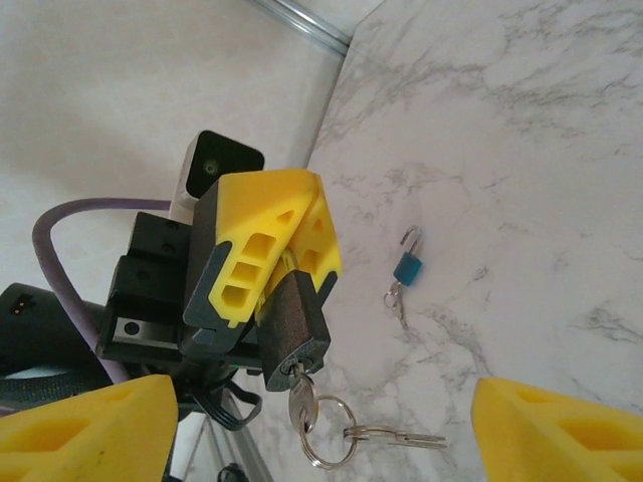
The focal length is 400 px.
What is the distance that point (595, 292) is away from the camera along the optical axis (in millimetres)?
210

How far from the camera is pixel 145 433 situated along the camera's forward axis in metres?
0.078

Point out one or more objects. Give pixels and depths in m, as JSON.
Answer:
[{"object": "dark padlock", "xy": [294, 325], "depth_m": 0.123}]

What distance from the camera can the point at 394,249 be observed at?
39.0 cm

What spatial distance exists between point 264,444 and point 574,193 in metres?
0.445

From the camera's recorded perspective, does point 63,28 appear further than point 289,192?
Yes

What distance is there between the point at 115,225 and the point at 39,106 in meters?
0.209

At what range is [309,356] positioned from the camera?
123 millimetres

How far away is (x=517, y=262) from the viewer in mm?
259

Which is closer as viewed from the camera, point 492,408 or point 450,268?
point 492,408

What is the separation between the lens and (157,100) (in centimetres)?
67.6

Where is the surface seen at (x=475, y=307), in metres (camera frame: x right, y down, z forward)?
(0.109, 0.045, 0.278)

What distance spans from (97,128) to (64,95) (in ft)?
0.210

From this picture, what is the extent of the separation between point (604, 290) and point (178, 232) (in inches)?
8.72

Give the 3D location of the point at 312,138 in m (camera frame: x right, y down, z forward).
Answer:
(-0.017, -0.216, 0.803)

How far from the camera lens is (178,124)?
694 mm

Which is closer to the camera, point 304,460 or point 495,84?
point 495,84

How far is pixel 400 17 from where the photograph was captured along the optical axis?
1.872 feet
